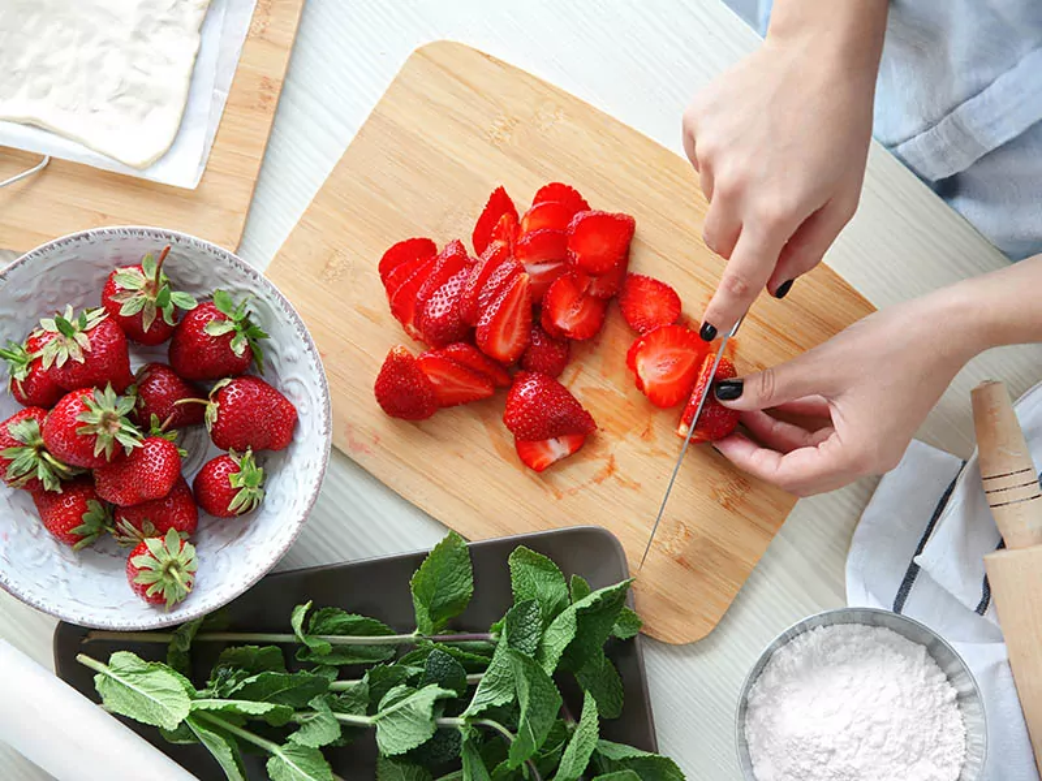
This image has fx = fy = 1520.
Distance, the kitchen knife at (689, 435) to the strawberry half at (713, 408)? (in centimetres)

The distance is about 1.9 cm.

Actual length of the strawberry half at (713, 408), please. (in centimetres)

About 4.4 cm, I think.

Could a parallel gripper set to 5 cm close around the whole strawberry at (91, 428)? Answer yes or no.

Yes

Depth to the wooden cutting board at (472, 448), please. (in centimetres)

Depth: 75.8 cm.

